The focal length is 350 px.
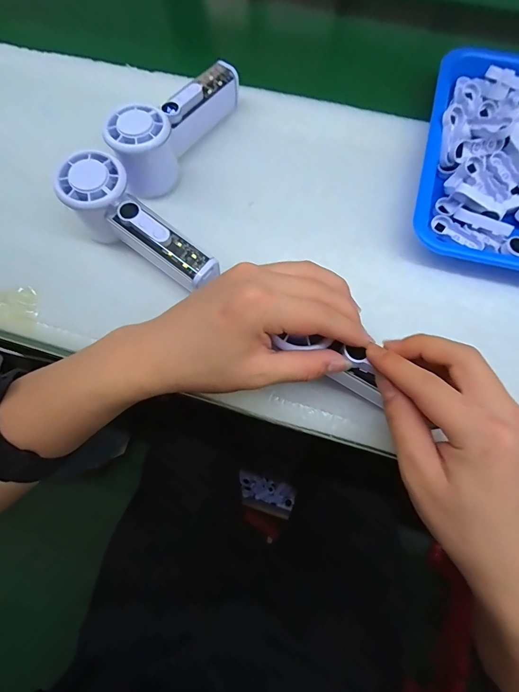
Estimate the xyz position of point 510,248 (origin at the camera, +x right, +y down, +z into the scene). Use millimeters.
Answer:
(222, -86, 308)

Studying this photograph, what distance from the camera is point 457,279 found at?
1.040 ft

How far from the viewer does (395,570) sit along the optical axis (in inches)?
14.98

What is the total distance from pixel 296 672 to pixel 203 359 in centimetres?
37.1

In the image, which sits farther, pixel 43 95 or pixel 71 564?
pixel 71 564

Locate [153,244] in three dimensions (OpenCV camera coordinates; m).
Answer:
(-0.087, -0.083, 0.286)

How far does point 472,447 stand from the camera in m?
0.184

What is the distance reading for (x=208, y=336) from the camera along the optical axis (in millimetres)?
205

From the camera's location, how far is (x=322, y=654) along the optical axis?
0.364 m

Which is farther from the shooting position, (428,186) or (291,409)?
(428,186)

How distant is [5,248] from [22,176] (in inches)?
5.05

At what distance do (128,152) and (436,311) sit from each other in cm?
30.0

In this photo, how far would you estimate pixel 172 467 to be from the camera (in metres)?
0.495

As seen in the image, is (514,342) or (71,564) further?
(71,564)

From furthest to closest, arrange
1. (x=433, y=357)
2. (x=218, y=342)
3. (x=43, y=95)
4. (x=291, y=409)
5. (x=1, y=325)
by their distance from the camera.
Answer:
(x=43, y=95), (x=1, y=325), (x=291, y=409), (x=433, y=357), (x=218, y=342)

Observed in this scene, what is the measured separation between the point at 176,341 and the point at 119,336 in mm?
50

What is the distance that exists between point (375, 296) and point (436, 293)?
0.055 meters

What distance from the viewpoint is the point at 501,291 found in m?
0.311

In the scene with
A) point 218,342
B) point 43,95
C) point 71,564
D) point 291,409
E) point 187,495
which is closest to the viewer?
point 218,342

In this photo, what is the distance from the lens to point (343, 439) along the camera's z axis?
0.925ft

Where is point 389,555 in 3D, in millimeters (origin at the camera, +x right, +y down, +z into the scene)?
(146, 236, 391)

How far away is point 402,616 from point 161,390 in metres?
0.348

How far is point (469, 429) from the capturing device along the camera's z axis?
187mm
